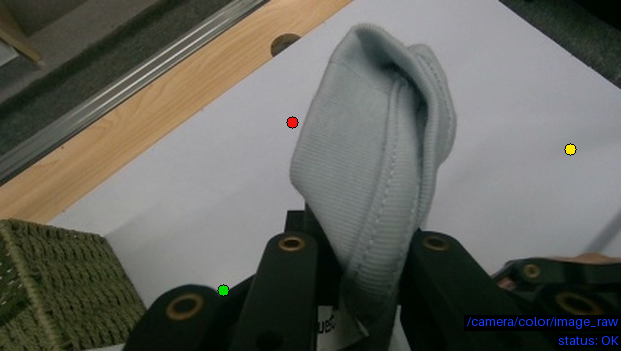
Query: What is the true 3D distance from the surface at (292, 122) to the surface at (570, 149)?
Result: 321 mm
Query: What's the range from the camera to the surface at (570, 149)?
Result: 357 mm
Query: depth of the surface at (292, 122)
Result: 388 mm
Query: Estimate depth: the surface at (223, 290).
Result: 334 mm
